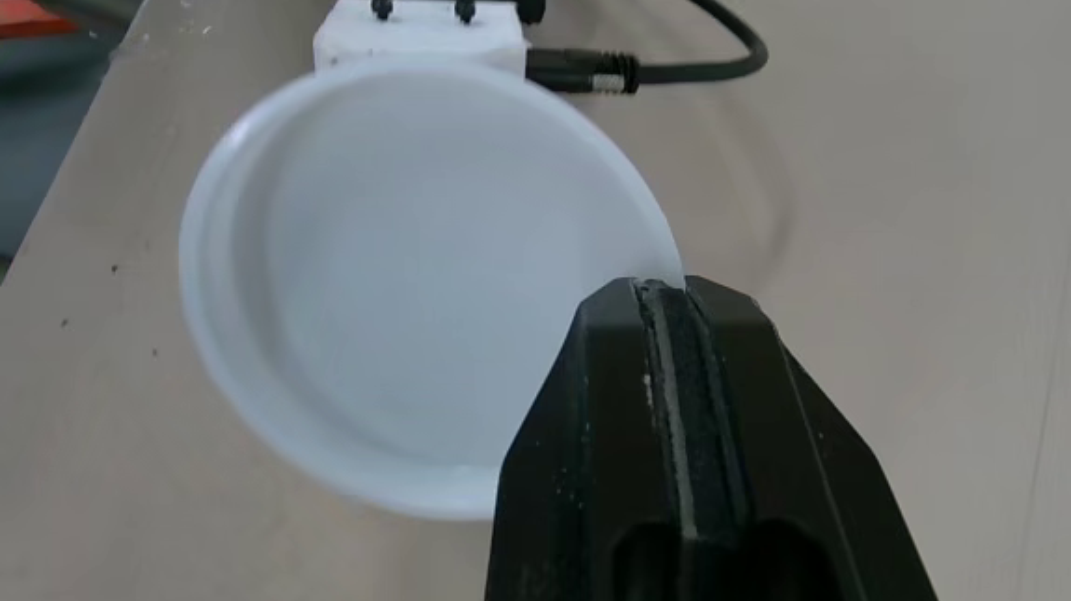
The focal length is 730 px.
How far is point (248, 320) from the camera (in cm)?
10.1
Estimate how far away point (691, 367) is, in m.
0.07
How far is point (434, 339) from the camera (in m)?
0.11
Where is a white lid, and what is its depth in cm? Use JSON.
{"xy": [408, 302], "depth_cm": 10.8}
